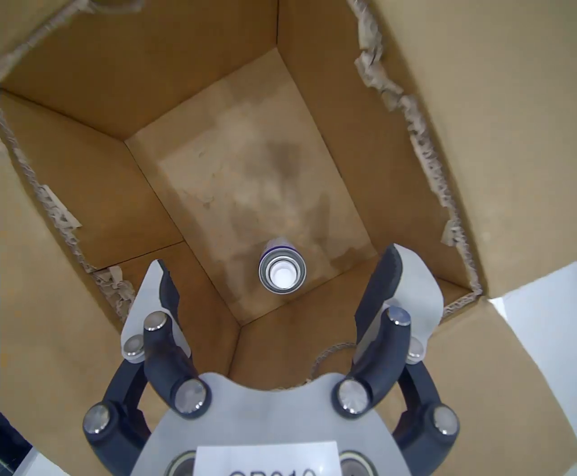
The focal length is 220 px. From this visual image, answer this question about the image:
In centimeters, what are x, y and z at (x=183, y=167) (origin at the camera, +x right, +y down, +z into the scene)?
(-12.7, -8.5, 26.7)

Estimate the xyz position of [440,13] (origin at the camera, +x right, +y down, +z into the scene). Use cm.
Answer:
(8.6, -12.5, 10.8)

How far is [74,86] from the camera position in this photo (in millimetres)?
160

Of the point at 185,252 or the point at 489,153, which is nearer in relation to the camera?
the point at 489,153

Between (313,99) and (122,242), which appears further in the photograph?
(313,99)

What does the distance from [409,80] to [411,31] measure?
26 mm

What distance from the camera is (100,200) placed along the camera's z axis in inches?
7.05

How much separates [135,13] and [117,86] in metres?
0.071

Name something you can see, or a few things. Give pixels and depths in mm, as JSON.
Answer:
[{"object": "white cap", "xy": [281, 269], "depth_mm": 189}, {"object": "box floor", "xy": [252, 170], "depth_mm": 272}]

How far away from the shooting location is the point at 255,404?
54 millimetres

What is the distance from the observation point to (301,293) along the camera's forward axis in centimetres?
30.1

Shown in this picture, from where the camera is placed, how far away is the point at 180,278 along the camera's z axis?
0.232 metres

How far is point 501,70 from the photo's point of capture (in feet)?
0.364

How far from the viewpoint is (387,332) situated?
0.071 m

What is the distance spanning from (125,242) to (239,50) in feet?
0.744

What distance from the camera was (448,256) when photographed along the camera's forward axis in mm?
159

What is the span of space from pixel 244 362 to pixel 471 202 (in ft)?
0.817

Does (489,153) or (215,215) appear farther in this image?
(215,215)
